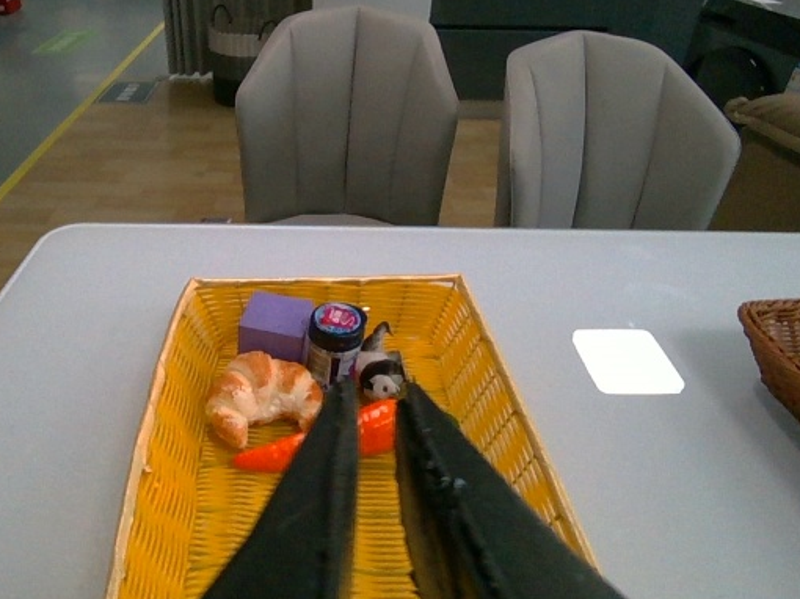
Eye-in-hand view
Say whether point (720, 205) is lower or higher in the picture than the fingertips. Point (720, 205) is higher in the picture.
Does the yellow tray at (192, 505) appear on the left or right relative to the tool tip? Pretty sure it's left.
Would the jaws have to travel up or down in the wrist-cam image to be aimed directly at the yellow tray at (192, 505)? Down, toward the yellow tray at (192, 505).
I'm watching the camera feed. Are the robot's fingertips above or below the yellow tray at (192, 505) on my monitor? The robot's fingertips appear above the yellow tray at (192, 505) in the image.
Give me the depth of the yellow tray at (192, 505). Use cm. It's about 45.0 cm away.
